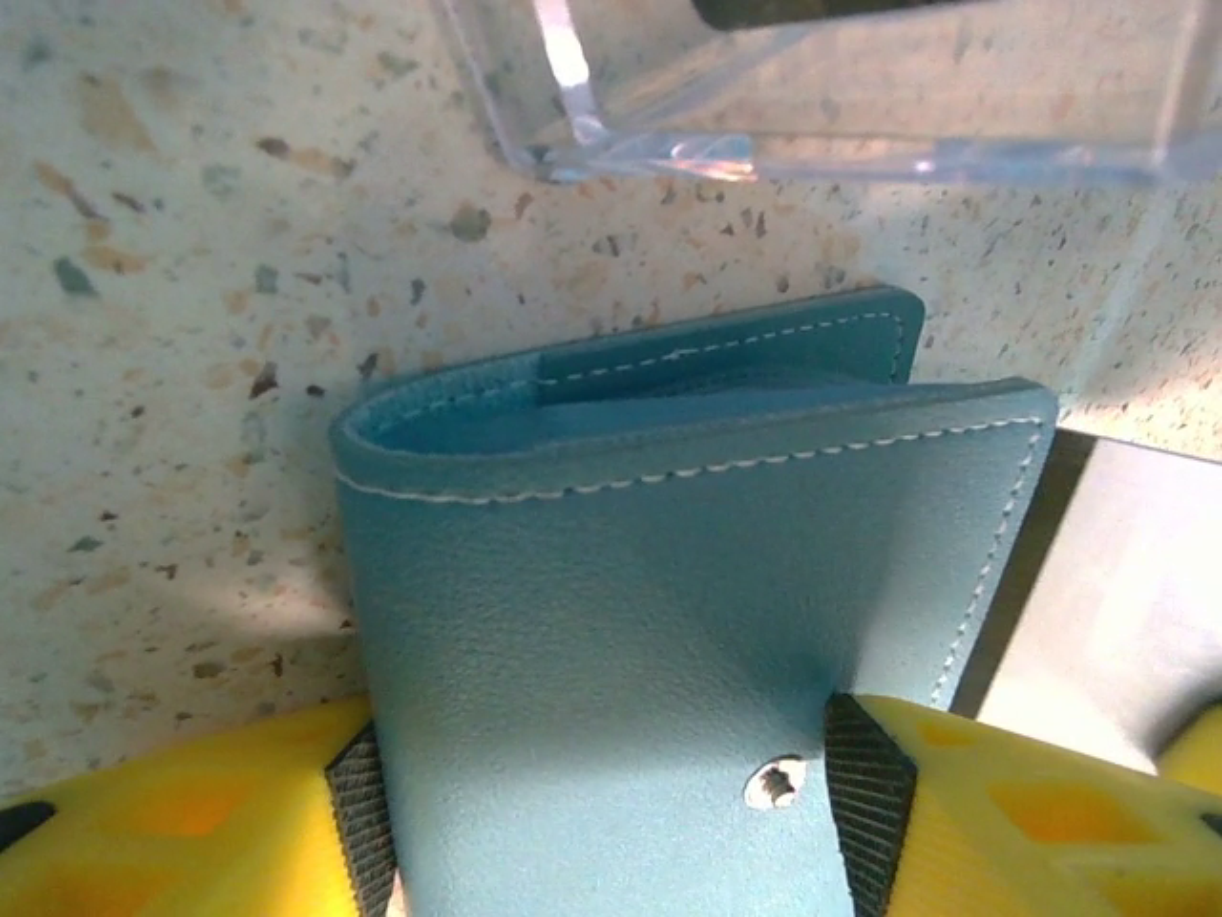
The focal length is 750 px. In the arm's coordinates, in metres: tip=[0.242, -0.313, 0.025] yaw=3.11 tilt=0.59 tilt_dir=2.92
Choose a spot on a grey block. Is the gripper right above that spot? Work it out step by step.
Grey block: at (1127, 593)
Where the gripper would land: (621, 730)
Gap right in the picture ~ 0.051 m
Gap up in the picture ~ 0.020 m
Picture right, in the arm's axes = (cos(yaw), sin(yaw)) = (cos(3.11), sin(3.11)) = (-1.000, 0.032)
Picture up, in the arm's axes = (-sin(yaw), cos(yaw)) = (-0.032, -1.000)
Move = gap right * picture right + gap up * picture up = 0.051 * (-1.000, 0.032) + 0.020 * (-0.032, -1.000) = (-0.052, -0.018) m
Target = tip + move = (0.242, -0.313) + (-0.052, -0.018) = (0.190, -0.331) m
Length of the move = sqrt((-0.052)**2 + (-0.018)**2) = 0.055 m
Lined up (within 0.02 m)? 0.055 >= 0.02, so no
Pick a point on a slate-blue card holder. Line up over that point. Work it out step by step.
Slate-blue card holder: at (671, 593)
Where the gripper would land: (621, 730)
Gap right in the picture ~ 0.000 m
Gap up in the picture ~ 0.030 m
Picture right, in the arm's axes = (cos(yaw), sin(yaw)) = (cos(3.11), sin(3.11)) = (-1.000, 0.032)
Picture up, in the arm's axes = (-sin(yaw), cos(yaw)) = (-0.032, -1.000)
Move = gap right * picture right + gap up * picture up = 0.000 * (-1.000, 0.032) + 0.030 * (-0.032, -1.000) = (-0.001, -0.030) m
Target = tip + move = (0.242, -0.313) + (-0.001, -0.030) = (0.241, -0.343) m
Length of the move = sqrt((-0.001)**2 + (-0.030)**2) = 0.030 m
Lined up before the move (within 0.02 m)? 0.030 >= 0.02, so no
